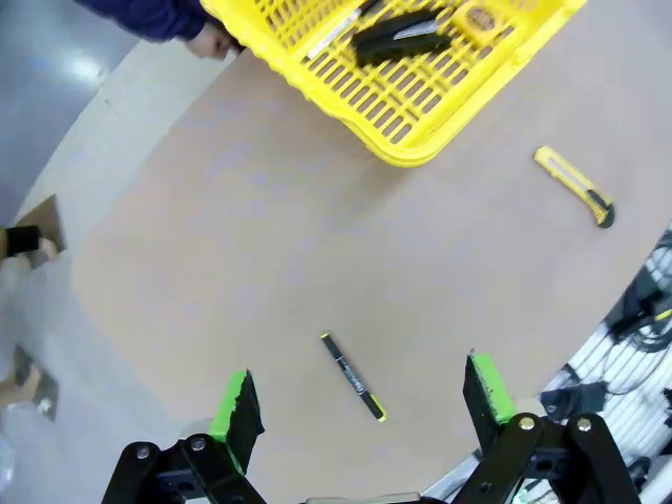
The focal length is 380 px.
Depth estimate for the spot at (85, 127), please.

1.41m

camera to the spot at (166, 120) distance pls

1.38m

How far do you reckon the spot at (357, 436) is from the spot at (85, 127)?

1.79m

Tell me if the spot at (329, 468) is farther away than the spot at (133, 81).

no

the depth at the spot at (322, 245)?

0.45m

